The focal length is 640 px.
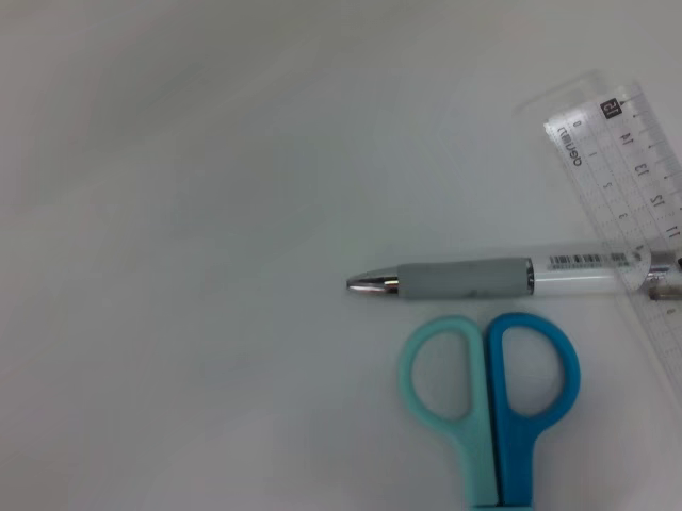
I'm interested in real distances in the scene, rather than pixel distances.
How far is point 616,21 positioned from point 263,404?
0.166 meters

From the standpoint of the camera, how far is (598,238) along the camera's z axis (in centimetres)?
19.7

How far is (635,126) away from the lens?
0.202 meters

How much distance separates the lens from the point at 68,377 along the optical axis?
0.684 feet

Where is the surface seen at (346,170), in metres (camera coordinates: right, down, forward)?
(-0.001, -0.028, 0.211)

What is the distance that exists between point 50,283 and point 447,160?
5.37 inches

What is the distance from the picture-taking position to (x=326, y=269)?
0.675 ft

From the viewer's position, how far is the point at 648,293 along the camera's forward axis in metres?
0.188

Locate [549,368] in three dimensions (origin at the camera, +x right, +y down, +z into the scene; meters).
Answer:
(0.060, 0.033, 0.193)

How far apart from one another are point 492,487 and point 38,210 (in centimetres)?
17.1

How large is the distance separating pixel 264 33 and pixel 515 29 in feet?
0.277

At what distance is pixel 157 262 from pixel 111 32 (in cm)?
8.6

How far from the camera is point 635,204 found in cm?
19.9

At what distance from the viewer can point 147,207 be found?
21.7 centimetres

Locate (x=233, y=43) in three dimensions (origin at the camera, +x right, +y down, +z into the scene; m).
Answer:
(-0.040, -0.074, 0.225)

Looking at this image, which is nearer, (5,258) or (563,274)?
(563,274)

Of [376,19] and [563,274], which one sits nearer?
[563,274]

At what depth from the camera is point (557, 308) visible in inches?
7.67

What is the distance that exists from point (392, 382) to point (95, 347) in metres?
0.096

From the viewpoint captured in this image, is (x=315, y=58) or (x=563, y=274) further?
(x=315, y=58)

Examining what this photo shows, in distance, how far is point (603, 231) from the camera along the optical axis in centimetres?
19.7
